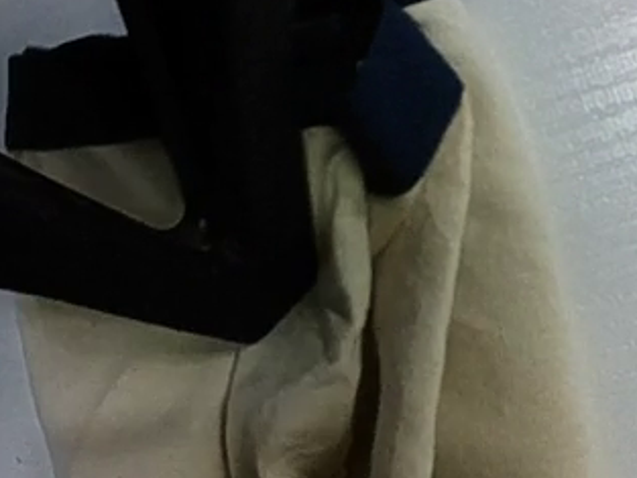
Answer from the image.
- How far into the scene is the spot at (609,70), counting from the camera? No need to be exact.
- approx. 9 centimeters
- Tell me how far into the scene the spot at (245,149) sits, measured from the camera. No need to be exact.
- approx. 8 centimeters
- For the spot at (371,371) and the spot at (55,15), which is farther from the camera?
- the spot at (55,15)
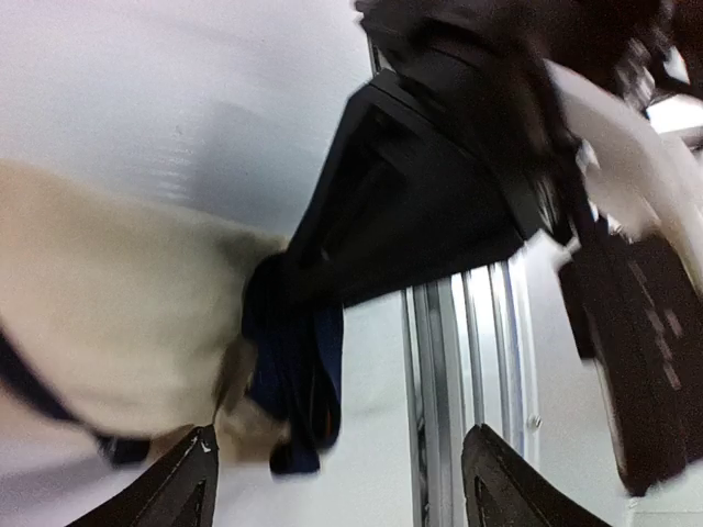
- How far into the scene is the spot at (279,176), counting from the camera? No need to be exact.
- approx. 15 centimeters
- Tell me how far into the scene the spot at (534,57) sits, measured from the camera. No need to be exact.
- approx. 7 centimeters
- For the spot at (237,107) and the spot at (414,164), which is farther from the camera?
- the spot at (237,107)
